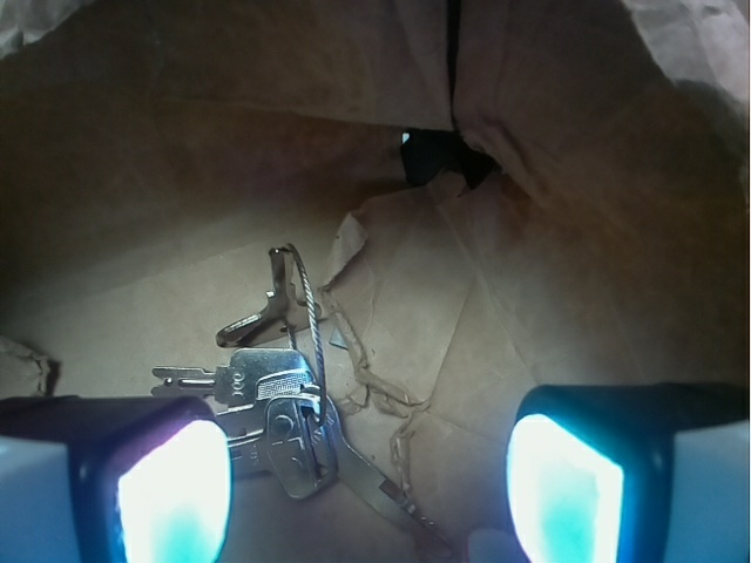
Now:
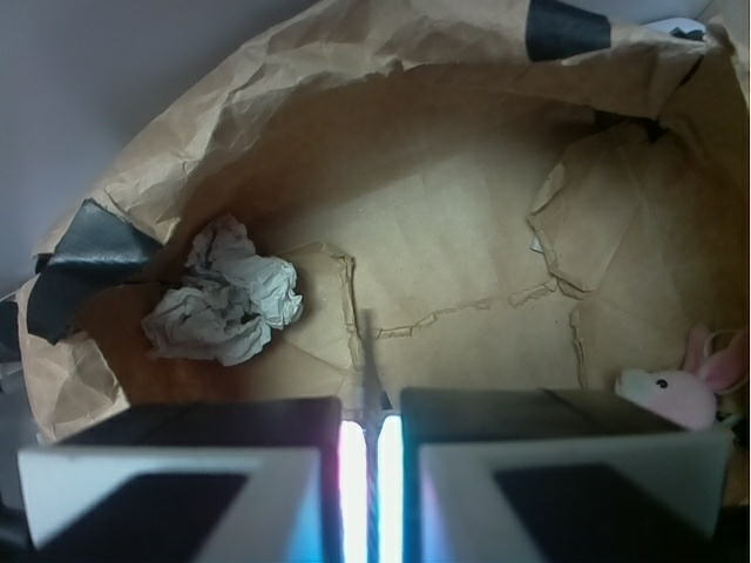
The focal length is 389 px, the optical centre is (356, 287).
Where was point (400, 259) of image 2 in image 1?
[132, 364]
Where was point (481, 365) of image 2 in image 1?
[254, 541]
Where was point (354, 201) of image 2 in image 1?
[73, 276]
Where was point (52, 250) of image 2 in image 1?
out of view
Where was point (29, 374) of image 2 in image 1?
out of view
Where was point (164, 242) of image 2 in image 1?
out of view
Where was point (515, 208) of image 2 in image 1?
[307, 286]
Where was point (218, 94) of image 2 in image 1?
out of view
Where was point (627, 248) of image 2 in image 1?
[465, 336]
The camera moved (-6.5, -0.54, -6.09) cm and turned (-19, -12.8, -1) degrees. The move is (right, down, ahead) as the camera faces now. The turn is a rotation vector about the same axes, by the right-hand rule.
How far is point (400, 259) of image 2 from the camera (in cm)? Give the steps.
Same point in image 1: (132, 364)
Lens distortion: small
Without the rotation = (132, 364) rotated by (19, 12.8, 1) degrees = (238, 229)
Disparity in x = 238 - 400 = -162 px
Pixels from centre = 238 - 356 = -118 px
Depth = (focal length * move right - pixels from centre * move ahead) / disparity = (389 * (-6.5) - (-118) * (-6.09)) / (-162) = (-2528.5 - 718.62) / (-162) = -3247.12 / (-162) = 20.0 cm
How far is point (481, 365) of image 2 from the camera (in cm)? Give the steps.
Same point in image 1: (254, 541)
Lens distortion: too large to triangulate
Depth: about 18.9 cm
